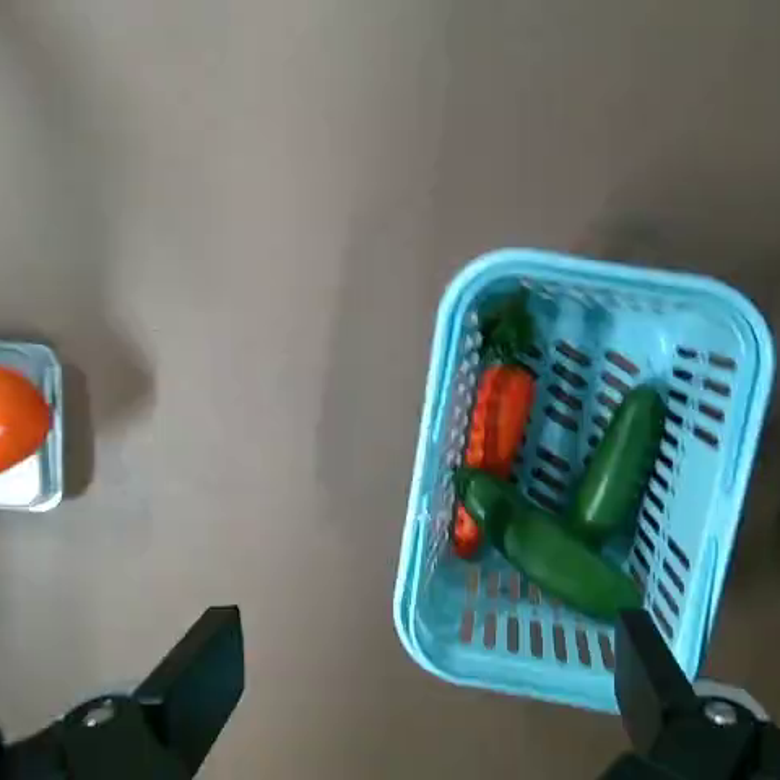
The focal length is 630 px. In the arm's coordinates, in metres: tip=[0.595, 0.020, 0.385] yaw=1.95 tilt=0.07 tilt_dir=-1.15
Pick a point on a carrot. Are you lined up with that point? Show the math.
Carrot: at (496, 426)
Where the gripper would land: (487, 410)
Gap right in the image ≈ 0.008 m
Gap up in the image ≈ -0.013 m
Image right, in the arm's axes = (cos(yaw), sin(yaw)) = (cos(1.95), sin(1.95)) = (-0.370, 0.929)
Image up, in the arm's axes = (-sin(yaw), cos(yaw)) = (-0.929, -0.370)
Move = gap right × image right + gap up × image up = 0.008 × (-0.370, 0.929) + (-0.013) × (-0.929, -0.370) = (0.009, 0.012) m
New position = tip + move = (0.595, 0.020) + (0.009, 0.012) = (0.604, 0.032) m
Distance to move = √(0.009² + 0.012²) = 0.015 m
Lined up (within 0.02 m)? 0.015 < 0.02, so yes
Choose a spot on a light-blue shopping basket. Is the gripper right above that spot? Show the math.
Light-blue shopping basket: at (433, 470)
Where the gripper would land: (487, 410)
Gap right in the image ≈ -0.030 m
Gap up in the image ≈ -0.024 m
Image right, in the arm's axes = (cos(yaw), sin(yaw)) = (cos(1.95), sin(1.95)) = (-0.370, 0.929)
Image up, in the arm's axes = (-sin(yaw), cos(yaw)) = (-0.929, -0.370)
Move = gap right × image right + gap up × image up = -0.030 × (-0.370, 0.929) + (-0.024) × (-0.929, -0.370) = (0.033, -0.019) m
New position = tip + move = (0.595, 0.020) + (0.033, -0.019) = (0.628, 0.001) m
Distance to move = √(0.033² + (-0.019)²) = 0.038 m
Lined up (within 0.02 m)? 0.038 ≥ 0.02, so no
